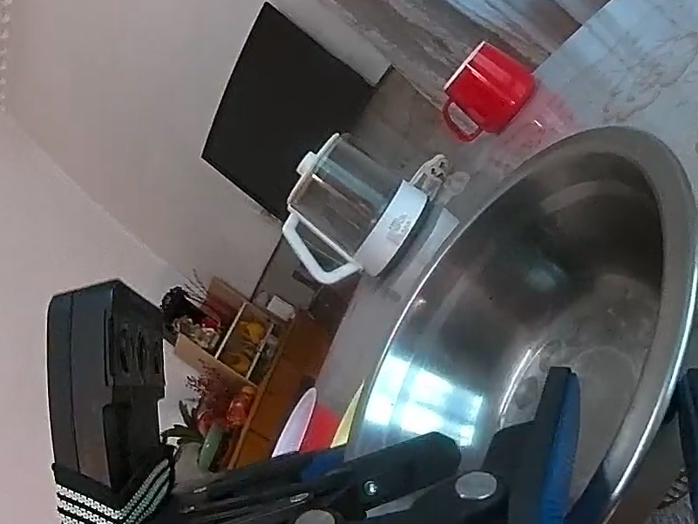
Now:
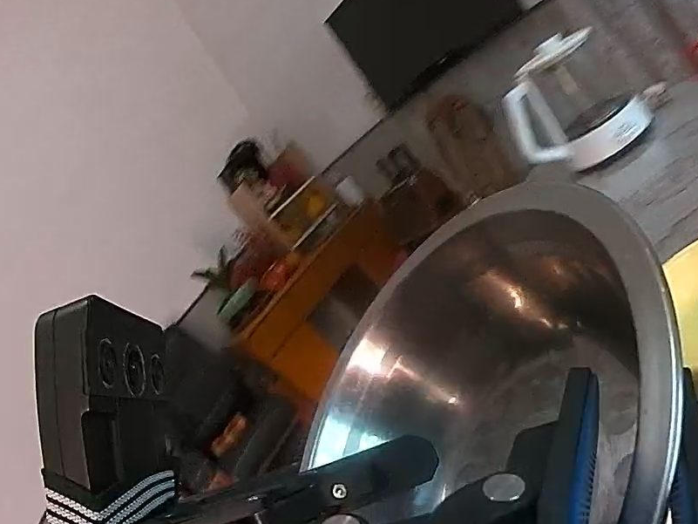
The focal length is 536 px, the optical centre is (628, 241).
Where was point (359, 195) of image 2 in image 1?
[289, 309]
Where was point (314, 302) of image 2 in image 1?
[279, 425]
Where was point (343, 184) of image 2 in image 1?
[272, 303]
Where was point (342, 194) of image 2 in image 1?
[274, 313]
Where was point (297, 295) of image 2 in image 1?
[262, 424]
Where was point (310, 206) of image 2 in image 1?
[250, 333]
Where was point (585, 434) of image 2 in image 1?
on the gripper
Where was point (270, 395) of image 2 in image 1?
out of view
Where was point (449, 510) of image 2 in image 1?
on the gripper
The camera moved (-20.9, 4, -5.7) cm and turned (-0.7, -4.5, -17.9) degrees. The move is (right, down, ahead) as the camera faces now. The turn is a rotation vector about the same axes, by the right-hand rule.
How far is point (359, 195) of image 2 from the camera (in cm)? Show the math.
Match in image 1: (289, 309)
Lens distortion: too large to triangulate
Depth by eye ≈ 297.8 cm
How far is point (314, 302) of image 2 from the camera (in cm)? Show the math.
Match in image 1: (279, 425)
Lens distortion: too large to triangulate
Depth by eye ≈ 255.7 cm
